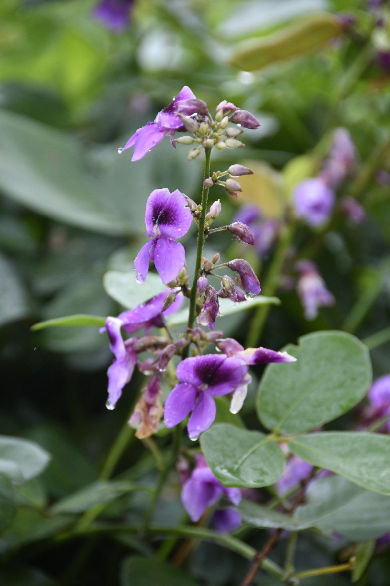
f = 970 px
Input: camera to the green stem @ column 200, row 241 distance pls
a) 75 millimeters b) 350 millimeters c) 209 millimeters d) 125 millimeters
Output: c
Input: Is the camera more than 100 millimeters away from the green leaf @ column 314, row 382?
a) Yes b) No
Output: a
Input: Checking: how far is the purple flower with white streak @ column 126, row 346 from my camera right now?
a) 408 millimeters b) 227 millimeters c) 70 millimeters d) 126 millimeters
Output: b
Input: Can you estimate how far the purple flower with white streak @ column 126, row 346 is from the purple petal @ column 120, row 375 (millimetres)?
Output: 8 millimeters
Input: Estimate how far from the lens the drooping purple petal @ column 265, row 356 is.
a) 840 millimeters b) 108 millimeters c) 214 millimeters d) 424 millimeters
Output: c
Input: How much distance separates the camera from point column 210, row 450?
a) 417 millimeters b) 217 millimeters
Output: b
